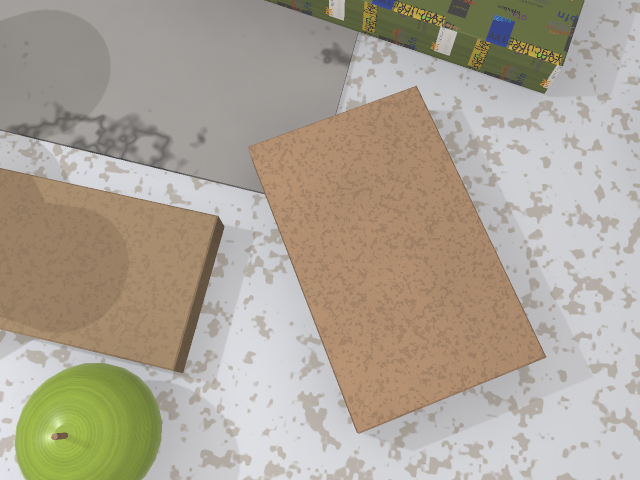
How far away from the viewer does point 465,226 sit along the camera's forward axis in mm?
302

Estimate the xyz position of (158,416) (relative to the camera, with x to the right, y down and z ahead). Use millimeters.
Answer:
(-73, 80, 281)

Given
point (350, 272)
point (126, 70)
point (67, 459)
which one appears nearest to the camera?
point (67, 459)

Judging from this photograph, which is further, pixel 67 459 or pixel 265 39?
pixel 265 39

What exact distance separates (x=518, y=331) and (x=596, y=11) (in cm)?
20.5

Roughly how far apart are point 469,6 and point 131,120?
194 mm

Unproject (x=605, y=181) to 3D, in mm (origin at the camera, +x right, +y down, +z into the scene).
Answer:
(155, -32, 337)

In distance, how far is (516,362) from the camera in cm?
28.5

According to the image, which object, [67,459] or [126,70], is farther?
[126,70]

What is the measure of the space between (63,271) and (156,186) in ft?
0.221

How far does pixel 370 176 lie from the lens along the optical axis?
30.9 cm

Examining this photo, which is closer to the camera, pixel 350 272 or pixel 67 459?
pixel 67 459

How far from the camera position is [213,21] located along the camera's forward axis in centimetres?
36.4

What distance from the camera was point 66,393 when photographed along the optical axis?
261 mm

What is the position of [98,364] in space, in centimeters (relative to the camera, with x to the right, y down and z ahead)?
(-10.0, 5.6, 28.0)

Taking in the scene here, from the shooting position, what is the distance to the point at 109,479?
0.257 metres

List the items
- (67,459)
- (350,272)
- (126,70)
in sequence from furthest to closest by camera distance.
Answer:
(126,70), (350,272), (67,459)

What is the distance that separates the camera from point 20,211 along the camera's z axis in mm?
316

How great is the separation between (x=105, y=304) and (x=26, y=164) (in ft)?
0.339

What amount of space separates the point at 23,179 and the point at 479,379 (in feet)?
0.813

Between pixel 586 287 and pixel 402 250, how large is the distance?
0.103 meters

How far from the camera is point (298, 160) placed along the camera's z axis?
0.312 m

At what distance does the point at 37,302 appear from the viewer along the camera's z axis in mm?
304
